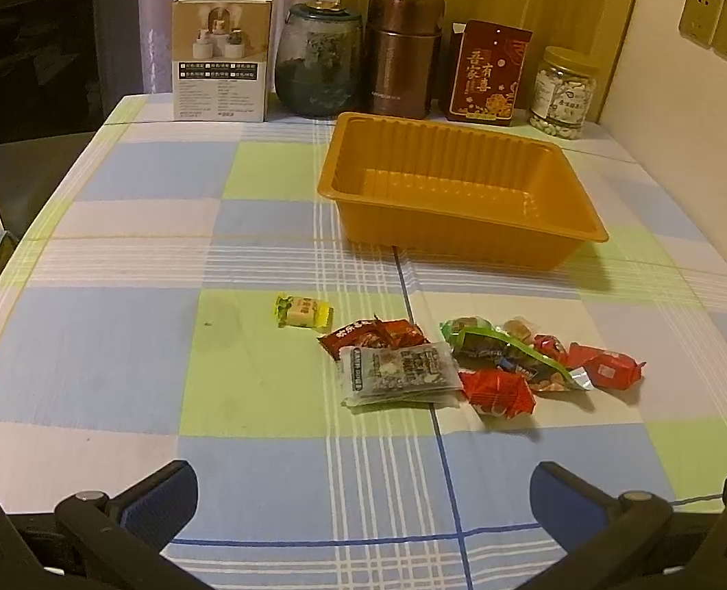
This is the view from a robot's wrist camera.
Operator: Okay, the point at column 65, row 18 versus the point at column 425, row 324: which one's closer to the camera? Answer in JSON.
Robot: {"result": "point at column 425, row 324"}
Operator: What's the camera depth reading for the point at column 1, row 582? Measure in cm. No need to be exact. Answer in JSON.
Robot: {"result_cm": 5}
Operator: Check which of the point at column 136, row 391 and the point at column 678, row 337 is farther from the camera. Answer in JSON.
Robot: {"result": "point at column 678, row 337"}
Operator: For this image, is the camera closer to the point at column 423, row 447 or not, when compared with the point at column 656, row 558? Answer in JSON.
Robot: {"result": false}
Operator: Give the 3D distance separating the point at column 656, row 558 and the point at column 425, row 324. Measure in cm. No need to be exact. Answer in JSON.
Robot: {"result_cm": 35}
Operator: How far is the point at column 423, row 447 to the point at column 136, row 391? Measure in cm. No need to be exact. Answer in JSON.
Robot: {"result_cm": 21}
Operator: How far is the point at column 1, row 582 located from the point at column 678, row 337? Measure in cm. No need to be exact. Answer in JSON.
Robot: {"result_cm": 54}
